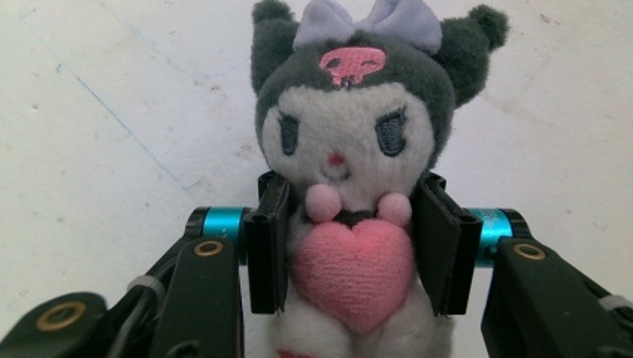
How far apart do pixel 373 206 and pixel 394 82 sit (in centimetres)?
3.2

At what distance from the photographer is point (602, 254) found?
0.177 metres

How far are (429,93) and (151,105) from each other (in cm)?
19.7

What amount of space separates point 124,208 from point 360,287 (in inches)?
6.55

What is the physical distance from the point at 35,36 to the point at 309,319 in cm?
30.1

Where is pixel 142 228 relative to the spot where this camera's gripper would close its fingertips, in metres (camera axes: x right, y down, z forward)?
(-0.108, 0.021, 0.069)

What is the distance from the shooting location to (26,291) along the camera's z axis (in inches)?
6.67

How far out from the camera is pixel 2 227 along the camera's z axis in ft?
0.601

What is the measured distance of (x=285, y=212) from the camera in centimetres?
8.4

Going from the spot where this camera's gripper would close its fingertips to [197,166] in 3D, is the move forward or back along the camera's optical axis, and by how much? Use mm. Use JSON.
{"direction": "forward", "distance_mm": 85}

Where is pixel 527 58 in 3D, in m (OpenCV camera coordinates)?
(0.153, -0.087, 0.233)

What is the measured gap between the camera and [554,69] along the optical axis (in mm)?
229

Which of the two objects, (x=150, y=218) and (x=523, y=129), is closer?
(x=150, y=218)

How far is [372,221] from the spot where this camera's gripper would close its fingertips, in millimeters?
30

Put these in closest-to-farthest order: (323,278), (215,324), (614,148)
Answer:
(215,324), (323,278), (614,148)

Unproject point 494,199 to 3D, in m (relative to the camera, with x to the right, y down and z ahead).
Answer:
(0.105, 0.012, 0.190)

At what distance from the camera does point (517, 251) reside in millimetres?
69

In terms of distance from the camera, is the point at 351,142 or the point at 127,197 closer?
the point at 351,142

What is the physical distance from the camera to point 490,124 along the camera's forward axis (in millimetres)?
211

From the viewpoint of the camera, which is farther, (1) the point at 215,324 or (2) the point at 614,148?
(2) the point at 614,148

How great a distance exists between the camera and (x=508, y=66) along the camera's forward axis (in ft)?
0.755

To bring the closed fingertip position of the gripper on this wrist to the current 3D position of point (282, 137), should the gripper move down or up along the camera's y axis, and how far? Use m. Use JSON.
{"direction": "up", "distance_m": 0.018}

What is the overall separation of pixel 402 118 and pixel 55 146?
8.82 inches

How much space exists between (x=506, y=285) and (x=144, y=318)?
0.070 metres

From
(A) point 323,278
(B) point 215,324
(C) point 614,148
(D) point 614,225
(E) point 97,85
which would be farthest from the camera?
(E) point 97,85

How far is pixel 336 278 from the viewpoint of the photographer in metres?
0.076

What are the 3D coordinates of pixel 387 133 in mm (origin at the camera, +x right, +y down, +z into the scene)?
(18, -11, 81)
